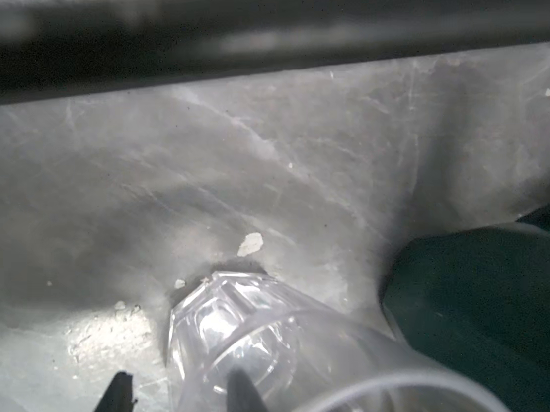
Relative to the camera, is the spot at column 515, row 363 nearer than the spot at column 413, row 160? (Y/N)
Y

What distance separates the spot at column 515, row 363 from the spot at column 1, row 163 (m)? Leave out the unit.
0.185

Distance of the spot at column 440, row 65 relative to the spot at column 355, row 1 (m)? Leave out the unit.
0.054

